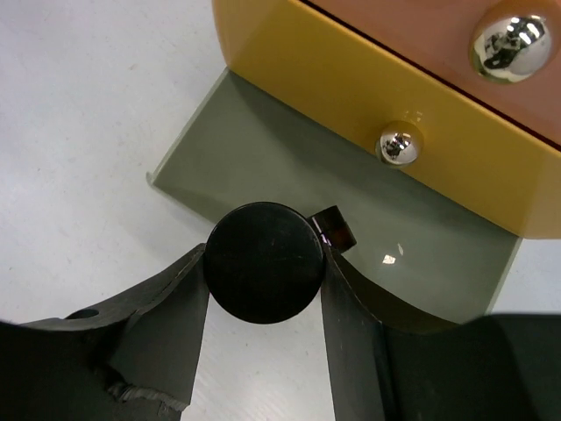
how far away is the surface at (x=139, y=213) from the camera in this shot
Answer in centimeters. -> The surface at (x=139, y=213) sits about 28.6 centimeters away.
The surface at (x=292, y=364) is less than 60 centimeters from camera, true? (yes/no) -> yes
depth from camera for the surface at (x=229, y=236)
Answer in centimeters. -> It's 13.4 centimeters away.
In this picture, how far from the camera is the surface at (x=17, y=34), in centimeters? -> Somewhere near 29.8 centimeters.
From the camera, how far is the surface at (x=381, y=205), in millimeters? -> 280 millimeters or so.
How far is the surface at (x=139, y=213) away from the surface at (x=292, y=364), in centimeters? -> Around 17.7 centimeters, point to point.
